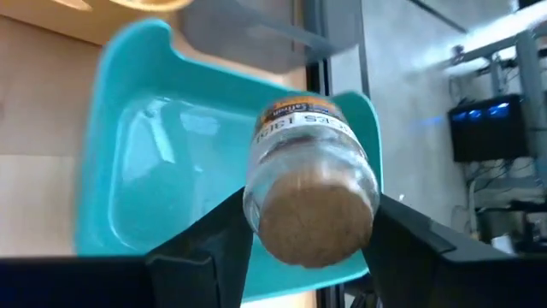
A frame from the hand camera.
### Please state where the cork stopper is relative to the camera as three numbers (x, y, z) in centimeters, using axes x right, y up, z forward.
[1.2, -1.6, 7.1]

